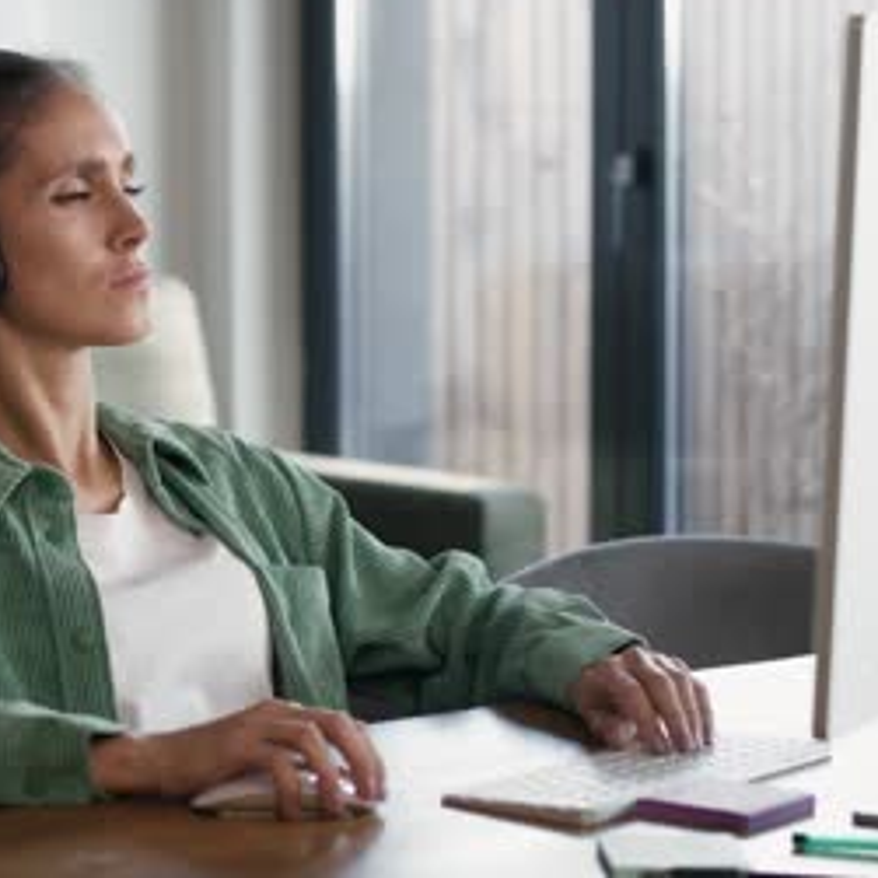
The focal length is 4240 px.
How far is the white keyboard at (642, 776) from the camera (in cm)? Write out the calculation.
Endpoints: (442, 802), (829, 754)
Actual size ≈ 24.5 cm
Size in the image = √((829 − 442)² + (802 − 754)²) = 390 px
Distance = focal length × actual size ÷ size in the image = 4240 × 24.5 ÷ 390 = 266.4 cm
